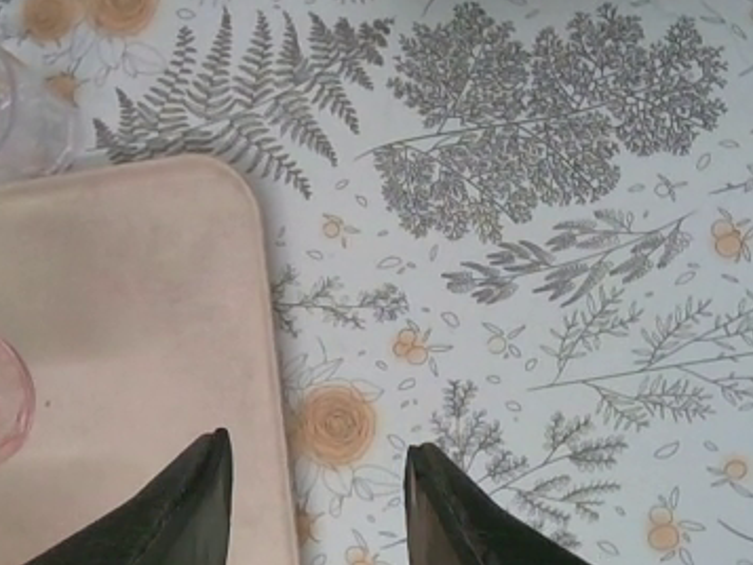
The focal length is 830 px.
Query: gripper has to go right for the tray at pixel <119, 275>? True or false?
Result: false
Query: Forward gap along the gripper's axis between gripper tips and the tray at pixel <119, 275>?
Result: about 8.5 inches
